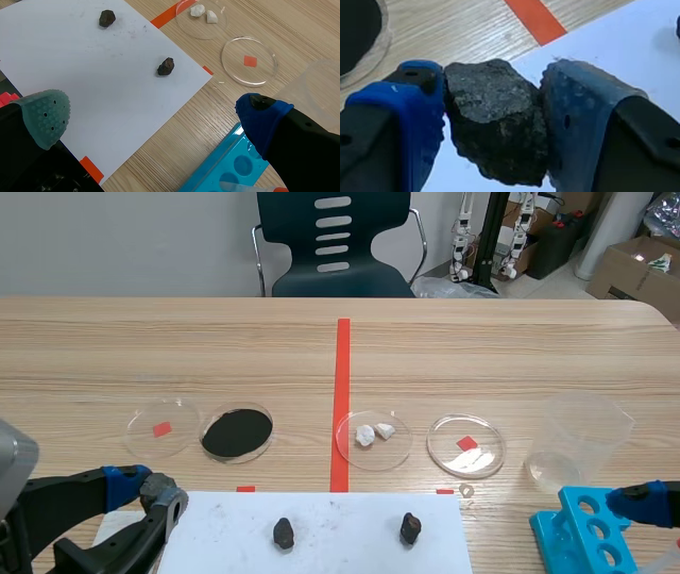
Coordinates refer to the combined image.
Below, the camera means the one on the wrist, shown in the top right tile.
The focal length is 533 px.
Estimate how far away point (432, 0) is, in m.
0.362
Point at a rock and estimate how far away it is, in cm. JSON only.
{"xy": [497, 123], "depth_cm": 13.6}
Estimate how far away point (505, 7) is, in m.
0.354
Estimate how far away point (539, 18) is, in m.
0.347
